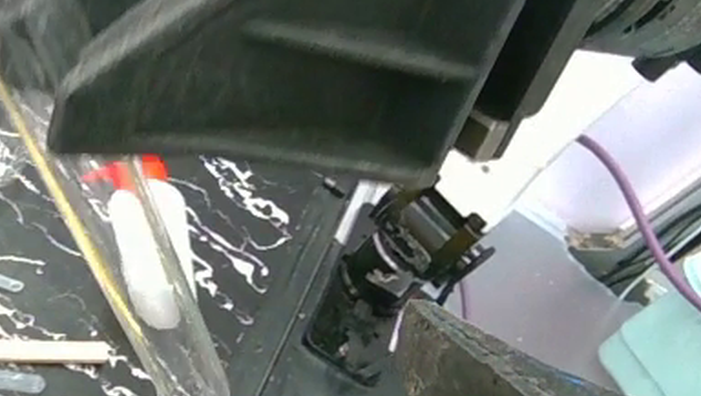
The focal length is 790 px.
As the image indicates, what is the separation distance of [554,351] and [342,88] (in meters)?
0.72

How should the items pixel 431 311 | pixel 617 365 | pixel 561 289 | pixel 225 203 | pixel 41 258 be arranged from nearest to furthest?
pixel 431 311, pixel 41 258, pixel 225 203, pixel 617 365, pixel 561 289

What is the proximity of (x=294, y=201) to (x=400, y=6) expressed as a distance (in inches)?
23.85

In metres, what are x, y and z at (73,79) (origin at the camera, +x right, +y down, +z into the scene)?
(-0.041, -0.018, 0.113)

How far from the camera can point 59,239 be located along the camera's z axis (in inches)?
22.59

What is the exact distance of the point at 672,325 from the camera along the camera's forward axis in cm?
77.8

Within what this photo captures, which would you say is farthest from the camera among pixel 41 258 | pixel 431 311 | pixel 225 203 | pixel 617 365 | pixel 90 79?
pixel 617 365

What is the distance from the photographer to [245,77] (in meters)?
0.13

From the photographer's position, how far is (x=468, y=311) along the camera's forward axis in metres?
0.79

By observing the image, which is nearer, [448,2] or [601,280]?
[448,2]

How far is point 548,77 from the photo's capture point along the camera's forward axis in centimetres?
17.1

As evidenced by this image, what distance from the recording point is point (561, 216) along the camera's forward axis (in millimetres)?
973

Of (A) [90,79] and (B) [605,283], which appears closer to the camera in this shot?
(A) [90,79]

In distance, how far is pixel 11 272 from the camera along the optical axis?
20.93 inches

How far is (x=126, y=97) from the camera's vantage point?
0.12 m

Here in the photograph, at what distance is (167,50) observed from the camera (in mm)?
120

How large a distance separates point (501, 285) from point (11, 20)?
0.77 meters

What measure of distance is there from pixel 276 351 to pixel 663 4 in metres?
0.47

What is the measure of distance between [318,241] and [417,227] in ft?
0.45

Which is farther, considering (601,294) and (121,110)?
(601,294)

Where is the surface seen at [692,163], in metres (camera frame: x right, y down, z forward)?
(0.340, -0.035, 0.902)

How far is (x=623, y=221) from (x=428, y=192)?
42.1cm

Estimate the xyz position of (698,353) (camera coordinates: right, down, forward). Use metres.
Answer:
(0.294, 0.136, 0.764)
